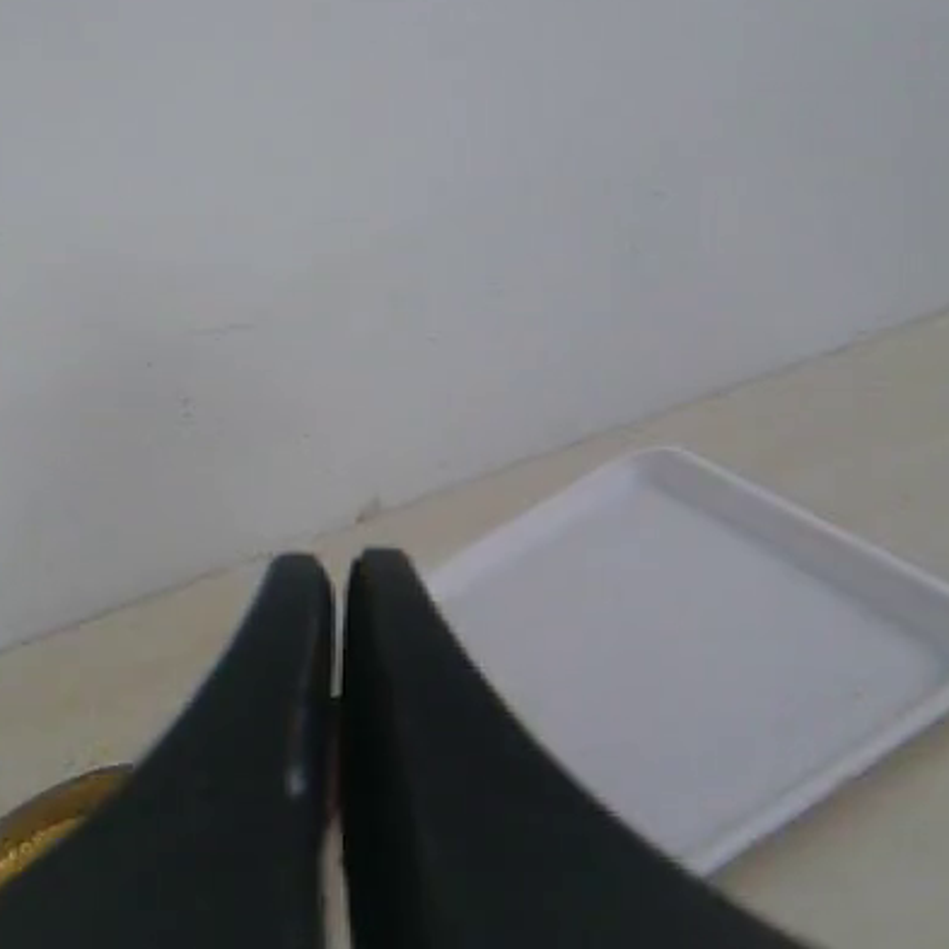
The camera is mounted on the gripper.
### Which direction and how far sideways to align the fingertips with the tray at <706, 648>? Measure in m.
0.152 right

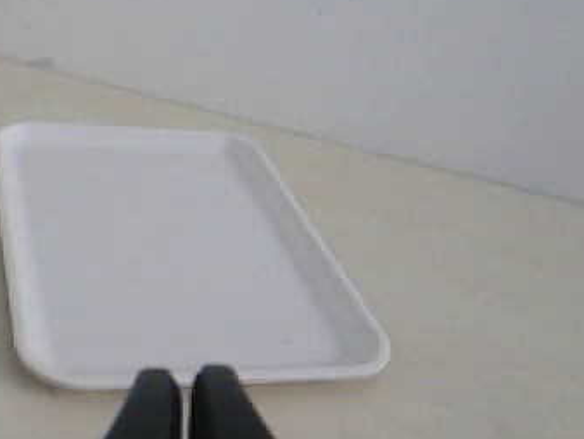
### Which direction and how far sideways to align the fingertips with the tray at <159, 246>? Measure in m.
0.015 left

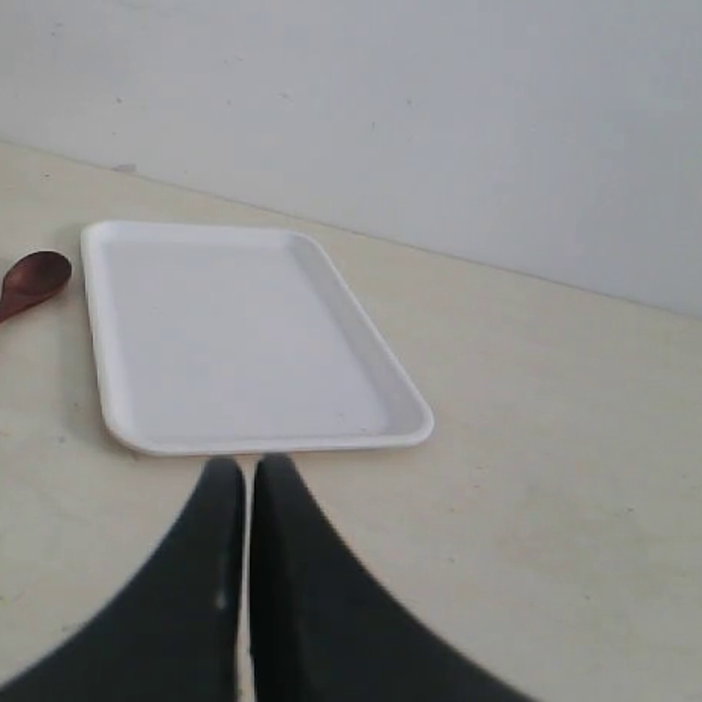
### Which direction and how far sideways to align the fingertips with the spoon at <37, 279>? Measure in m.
0.140 left

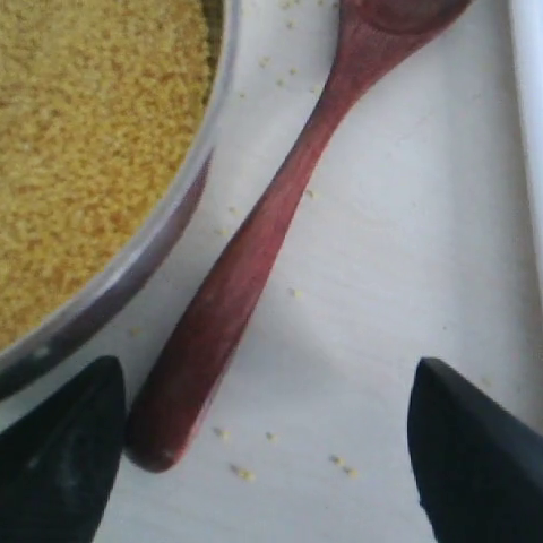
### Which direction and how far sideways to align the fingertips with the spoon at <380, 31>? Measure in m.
0.034 right

